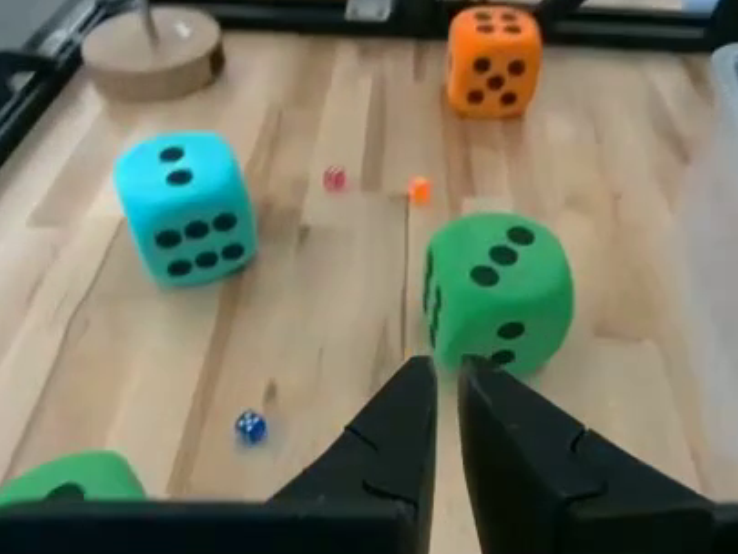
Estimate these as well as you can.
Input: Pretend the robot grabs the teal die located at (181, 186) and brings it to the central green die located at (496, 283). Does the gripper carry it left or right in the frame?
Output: right
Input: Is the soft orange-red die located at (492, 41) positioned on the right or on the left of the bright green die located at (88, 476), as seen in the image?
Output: right
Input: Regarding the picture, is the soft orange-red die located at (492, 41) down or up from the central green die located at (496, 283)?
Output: up
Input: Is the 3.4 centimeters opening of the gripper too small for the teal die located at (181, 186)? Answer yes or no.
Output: yes
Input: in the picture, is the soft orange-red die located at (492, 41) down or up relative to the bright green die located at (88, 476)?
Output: up
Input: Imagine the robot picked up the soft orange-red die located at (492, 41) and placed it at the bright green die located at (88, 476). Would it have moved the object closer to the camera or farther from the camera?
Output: closer
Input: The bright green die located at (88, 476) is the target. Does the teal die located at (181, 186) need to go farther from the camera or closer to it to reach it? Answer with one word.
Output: closer
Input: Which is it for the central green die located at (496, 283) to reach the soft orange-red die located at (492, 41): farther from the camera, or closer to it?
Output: farther
